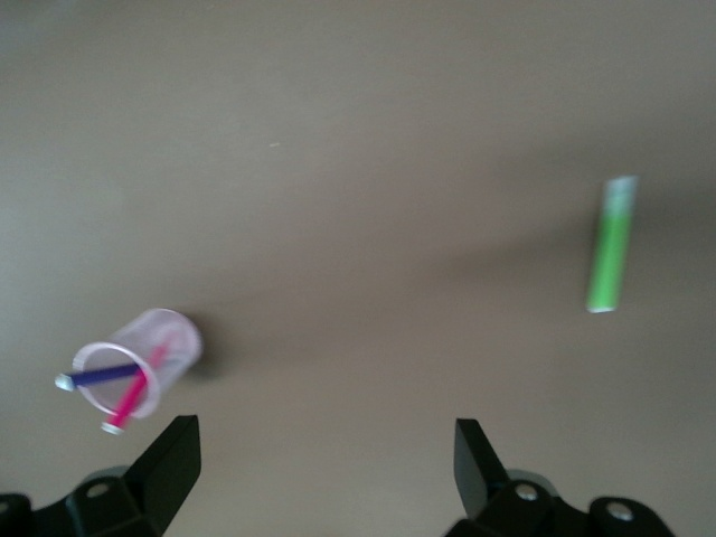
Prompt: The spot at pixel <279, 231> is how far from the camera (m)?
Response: around 0.466 m

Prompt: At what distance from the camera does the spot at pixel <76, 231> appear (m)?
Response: around 0.506 m

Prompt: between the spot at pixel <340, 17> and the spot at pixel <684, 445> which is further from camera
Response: the spot at pixel <684, 445>

